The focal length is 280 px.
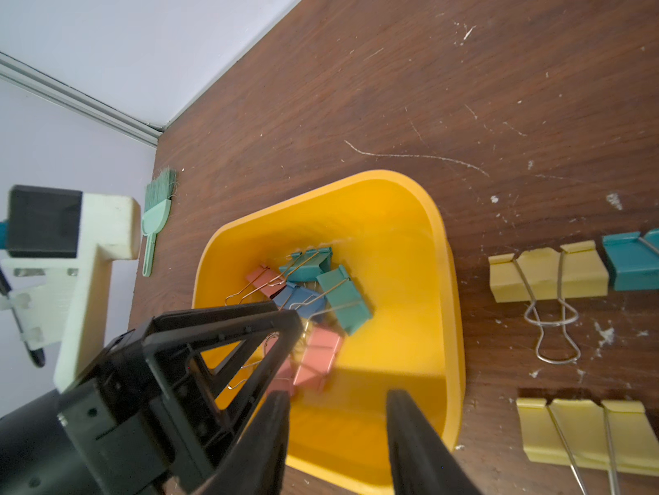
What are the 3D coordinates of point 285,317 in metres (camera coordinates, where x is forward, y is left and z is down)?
(0.170, 0.027, 0.040)

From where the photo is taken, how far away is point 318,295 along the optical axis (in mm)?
249

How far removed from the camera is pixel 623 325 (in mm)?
144

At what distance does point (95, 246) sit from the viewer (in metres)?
0.13

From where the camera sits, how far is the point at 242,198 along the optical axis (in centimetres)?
38.5

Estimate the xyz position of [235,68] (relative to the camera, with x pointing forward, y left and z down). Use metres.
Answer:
(0.491, 0.167, -0.296)

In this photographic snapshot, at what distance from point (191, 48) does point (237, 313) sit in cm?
51.4

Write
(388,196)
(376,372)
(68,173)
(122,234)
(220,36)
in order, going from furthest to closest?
(68,173), (220,36), (376,372), (388,196), (122,234)

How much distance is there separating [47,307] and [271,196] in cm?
24.1

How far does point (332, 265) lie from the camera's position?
0.854 feet

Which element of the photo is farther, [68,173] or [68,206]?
[68,173]

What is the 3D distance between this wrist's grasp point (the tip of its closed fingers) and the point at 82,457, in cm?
9.9

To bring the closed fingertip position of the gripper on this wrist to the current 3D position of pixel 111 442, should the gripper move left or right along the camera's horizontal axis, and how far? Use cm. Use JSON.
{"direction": "left", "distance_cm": 8.6}

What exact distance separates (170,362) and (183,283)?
13.87 inches

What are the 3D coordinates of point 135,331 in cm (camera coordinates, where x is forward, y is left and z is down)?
(14.2, 10.2, 4.1)

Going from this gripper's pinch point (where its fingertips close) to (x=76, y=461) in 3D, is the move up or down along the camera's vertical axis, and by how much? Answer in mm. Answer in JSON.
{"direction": "down", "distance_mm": 34}

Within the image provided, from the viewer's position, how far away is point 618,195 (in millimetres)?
156

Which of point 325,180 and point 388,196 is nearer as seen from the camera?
point 388,196

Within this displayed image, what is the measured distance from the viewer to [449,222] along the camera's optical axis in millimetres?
208

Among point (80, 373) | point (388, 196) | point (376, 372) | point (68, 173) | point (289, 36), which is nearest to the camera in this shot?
point (80, 373)

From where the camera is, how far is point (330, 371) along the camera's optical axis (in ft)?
0.77

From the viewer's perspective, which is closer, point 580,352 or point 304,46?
point 580,352

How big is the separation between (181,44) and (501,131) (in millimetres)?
527

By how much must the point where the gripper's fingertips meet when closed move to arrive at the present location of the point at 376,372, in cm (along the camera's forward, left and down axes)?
(11.6, -3.7, 3.7)

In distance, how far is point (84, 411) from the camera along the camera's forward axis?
4.19 inches

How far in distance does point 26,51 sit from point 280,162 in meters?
0.56

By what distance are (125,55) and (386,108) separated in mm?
524
